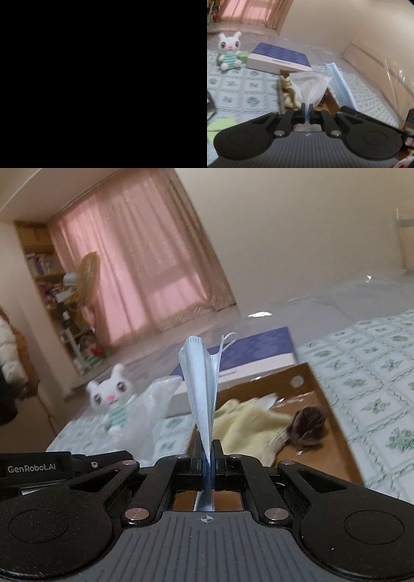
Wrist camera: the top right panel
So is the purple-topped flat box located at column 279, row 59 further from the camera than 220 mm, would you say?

yes

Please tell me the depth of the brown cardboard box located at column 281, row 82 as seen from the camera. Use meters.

0.349

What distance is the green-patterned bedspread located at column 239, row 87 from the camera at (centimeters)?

31.0

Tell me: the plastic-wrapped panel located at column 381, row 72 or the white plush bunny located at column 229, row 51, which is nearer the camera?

white plush bunny

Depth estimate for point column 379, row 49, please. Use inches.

45.5

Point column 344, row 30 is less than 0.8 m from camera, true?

no

